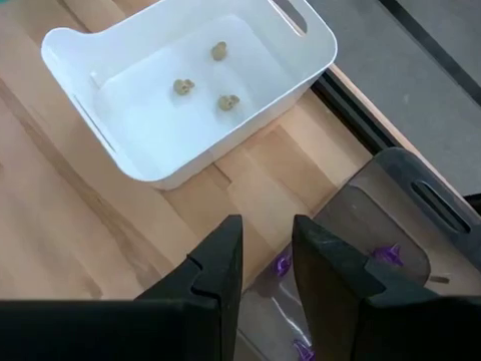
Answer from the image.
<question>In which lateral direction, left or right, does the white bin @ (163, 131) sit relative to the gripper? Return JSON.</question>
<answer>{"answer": "left"}</answer>
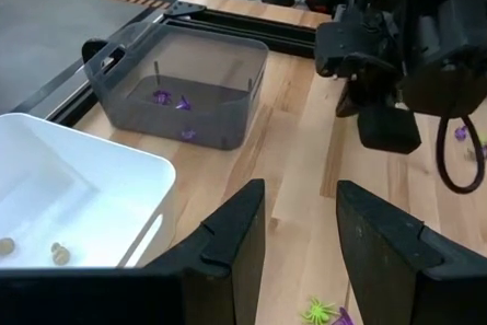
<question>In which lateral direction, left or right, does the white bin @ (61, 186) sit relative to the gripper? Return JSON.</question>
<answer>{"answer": "left"}</answer>
